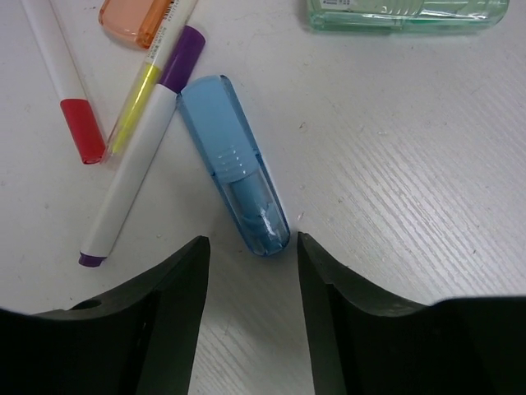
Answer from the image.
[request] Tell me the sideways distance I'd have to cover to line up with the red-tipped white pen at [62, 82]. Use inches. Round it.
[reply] left 4
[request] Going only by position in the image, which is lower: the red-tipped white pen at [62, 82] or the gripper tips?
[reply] the gripper tips
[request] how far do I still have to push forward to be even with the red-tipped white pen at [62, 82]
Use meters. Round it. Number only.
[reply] 0.06
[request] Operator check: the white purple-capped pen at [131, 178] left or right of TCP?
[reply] left
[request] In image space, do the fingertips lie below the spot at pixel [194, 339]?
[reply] no
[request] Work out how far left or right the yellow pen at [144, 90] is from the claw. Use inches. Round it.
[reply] left 2
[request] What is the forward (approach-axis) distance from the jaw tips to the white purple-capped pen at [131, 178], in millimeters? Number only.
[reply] 27
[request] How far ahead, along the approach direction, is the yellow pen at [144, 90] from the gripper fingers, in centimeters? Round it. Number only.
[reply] 6
